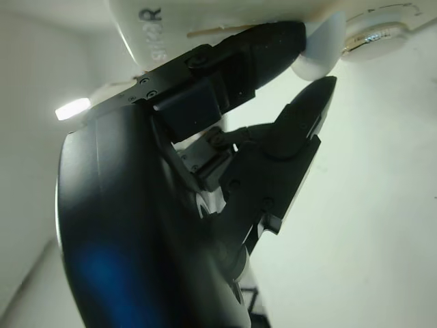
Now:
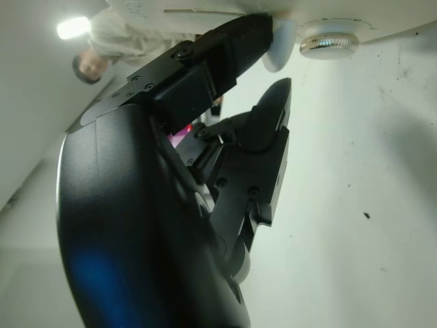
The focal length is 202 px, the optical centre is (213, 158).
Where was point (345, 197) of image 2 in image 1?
out of view
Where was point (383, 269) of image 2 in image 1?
out of view
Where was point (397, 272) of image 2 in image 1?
out of view
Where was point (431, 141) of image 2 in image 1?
out of view
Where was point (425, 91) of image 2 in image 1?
out of view
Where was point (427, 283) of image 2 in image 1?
out of view
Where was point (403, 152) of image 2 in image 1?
out of view
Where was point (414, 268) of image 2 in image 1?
out of view
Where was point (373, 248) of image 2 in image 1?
out of view
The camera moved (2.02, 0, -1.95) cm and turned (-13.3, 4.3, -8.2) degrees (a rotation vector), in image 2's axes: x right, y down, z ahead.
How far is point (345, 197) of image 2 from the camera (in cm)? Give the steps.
Match in image 1: out of view, so can't triangulate
Estimated depth ≈ 12.5 cm
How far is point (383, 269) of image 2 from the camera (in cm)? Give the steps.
Match in image 1: out of view, so can't triangulate
Estimated depth ≈ 10.3 cm
